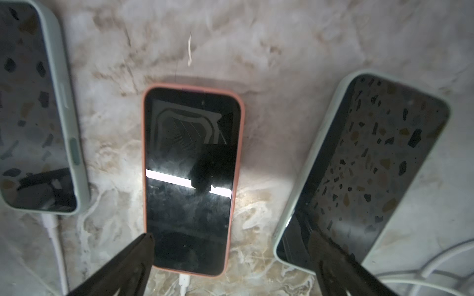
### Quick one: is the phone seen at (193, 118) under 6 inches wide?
Yes

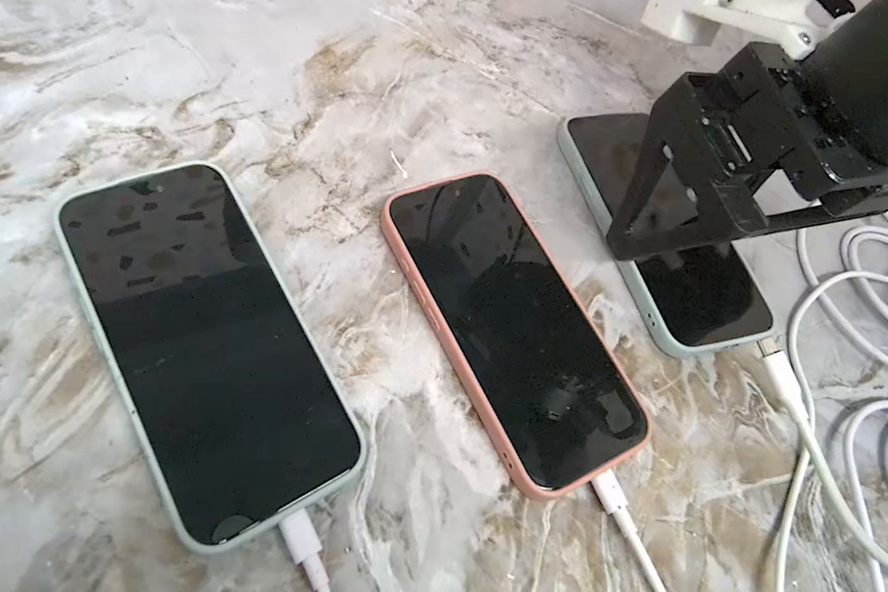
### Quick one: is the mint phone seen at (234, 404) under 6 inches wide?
Yes

